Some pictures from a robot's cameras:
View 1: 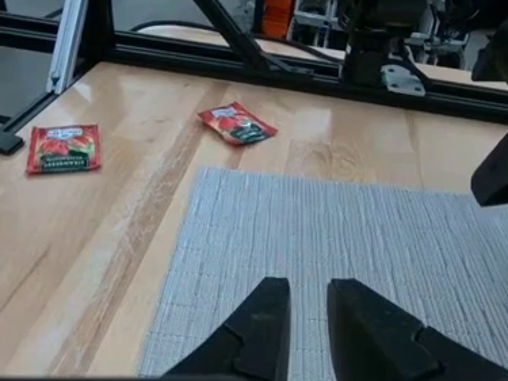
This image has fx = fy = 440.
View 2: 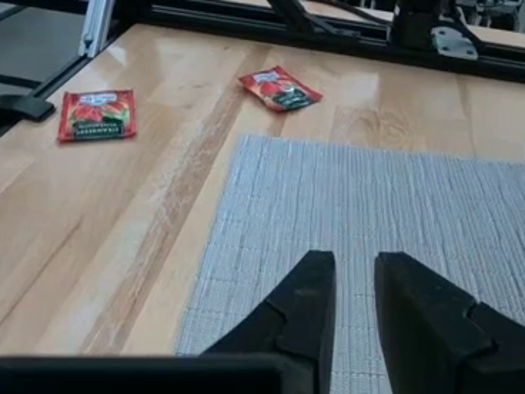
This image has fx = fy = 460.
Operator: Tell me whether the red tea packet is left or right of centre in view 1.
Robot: Left
